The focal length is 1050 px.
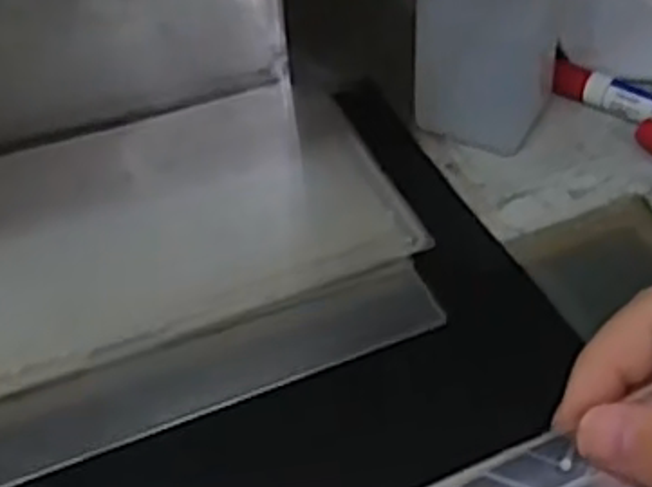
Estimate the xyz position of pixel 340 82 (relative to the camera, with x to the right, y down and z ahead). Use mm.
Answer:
(7, -81, 527)

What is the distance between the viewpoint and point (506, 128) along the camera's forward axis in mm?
480

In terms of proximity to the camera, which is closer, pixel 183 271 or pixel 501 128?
pixel 183 271

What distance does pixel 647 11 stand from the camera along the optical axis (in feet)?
1.594

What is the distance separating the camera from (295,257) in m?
0.426

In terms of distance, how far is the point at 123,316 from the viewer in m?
0.410

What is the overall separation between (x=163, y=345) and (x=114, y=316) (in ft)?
0.086

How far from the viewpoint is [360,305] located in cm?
41.2

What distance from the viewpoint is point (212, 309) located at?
0.410 metres

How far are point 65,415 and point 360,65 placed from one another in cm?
24.8

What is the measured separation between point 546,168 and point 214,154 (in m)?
0.152

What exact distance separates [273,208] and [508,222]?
3.98 inches

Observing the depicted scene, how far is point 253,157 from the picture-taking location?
18.82 inches

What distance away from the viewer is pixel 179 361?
1.291ft

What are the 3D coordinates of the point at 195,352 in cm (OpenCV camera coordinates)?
(-4.8, 4.1, 39.6)

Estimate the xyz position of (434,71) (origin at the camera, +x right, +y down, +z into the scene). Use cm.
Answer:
(4.8, -7.7, 46.5)

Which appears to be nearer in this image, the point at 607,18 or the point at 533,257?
the point at 533,257

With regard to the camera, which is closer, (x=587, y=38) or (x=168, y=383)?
(x=168, y=383)

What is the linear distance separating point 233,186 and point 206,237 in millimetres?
34

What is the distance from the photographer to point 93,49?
477 millimetres

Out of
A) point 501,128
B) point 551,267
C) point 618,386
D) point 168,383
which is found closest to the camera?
point 618,386

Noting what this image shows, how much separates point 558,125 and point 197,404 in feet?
0.741

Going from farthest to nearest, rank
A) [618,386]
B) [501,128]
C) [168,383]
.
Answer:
[501,128] → [168,383] → [618,386]
